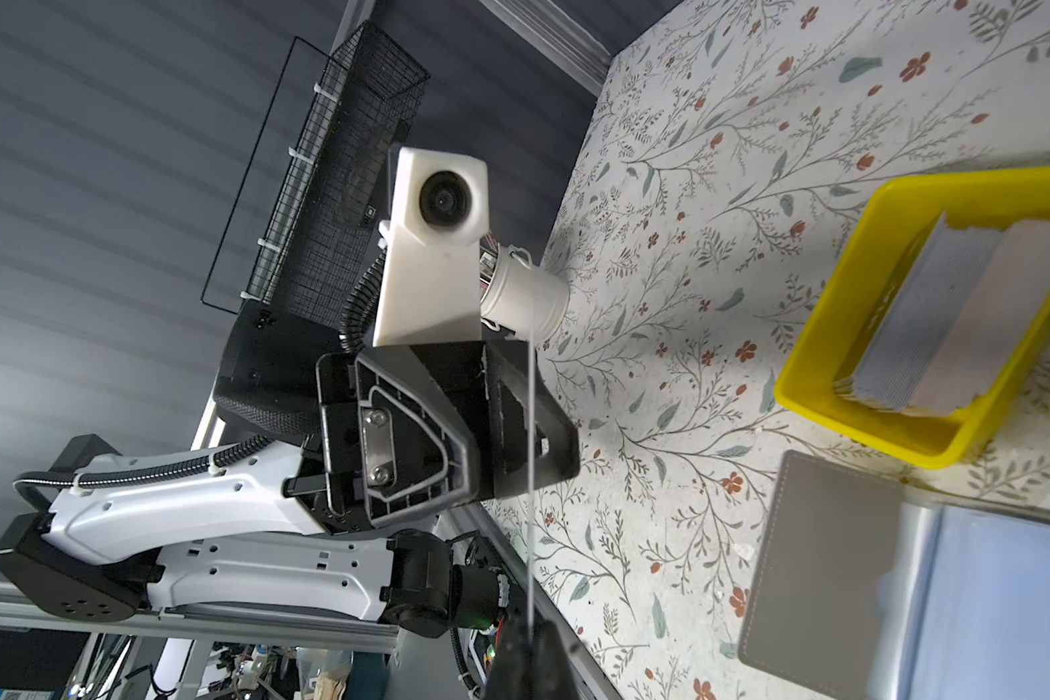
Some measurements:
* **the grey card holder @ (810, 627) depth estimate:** 9 inches
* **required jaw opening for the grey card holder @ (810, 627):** 2 inches
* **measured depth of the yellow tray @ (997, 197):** 8 inches
